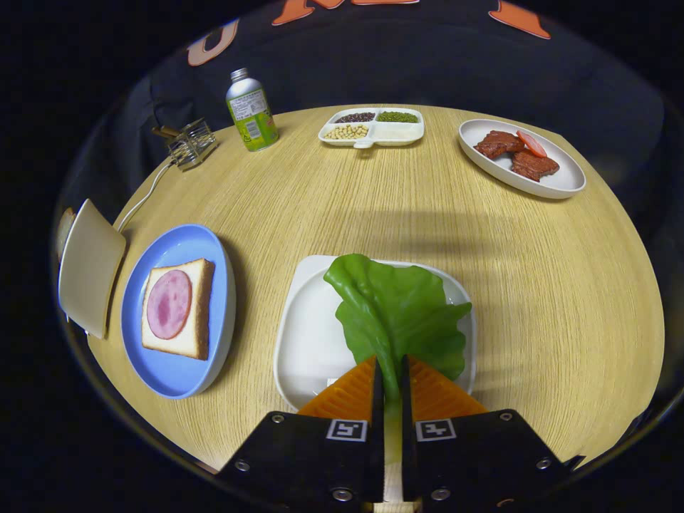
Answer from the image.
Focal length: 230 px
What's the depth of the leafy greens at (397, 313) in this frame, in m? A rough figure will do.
0.14 m
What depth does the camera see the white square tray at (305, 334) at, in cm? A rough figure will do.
17 cm
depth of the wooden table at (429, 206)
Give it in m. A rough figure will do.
0.22 m
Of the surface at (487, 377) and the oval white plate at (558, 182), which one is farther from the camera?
The oval white plate at (558, 182)
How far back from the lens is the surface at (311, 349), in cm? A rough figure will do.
16 cm
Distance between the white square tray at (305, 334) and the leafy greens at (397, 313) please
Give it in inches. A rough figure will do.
3 in
